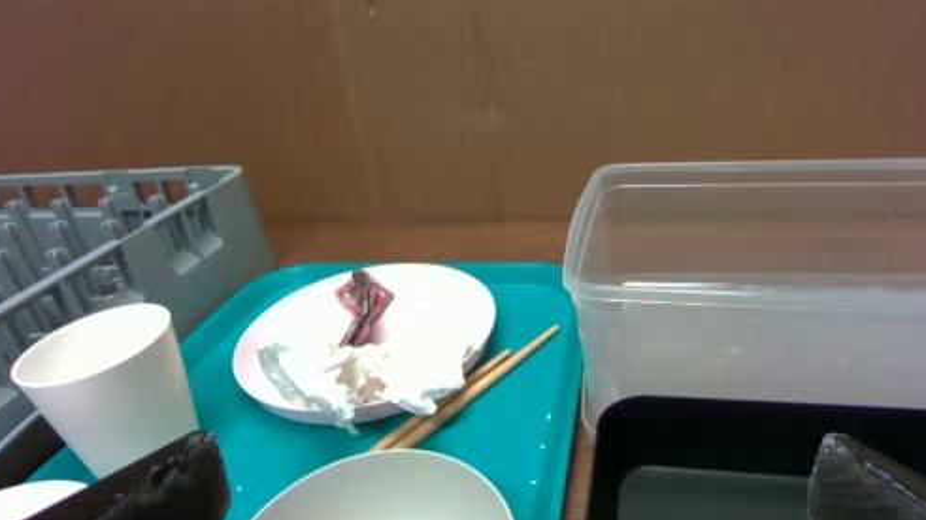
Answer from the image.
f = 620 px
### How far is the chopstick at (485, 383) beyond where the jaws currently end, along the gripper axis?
25.3 cm from the fingertips.

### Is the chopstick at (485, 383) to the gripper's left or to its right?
My answer: left.

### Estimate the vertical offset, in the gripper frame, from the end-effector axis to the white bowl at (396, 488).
The up/down move of the end effector in its own frame that lines it up with the white bowl at (396, 488) is 15.5 cm down.

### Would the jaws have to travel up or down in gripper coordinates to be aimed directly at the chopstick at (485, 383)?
In the gripper frame, the vertical direction toward the chopstick at (485, 383) is down.

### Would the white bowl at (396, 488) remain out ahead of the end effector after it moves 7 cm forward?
Yes.

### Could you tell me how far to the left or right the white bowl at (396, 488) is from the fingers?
For the white bowl at (396, 488): 5.7 cm to the left.

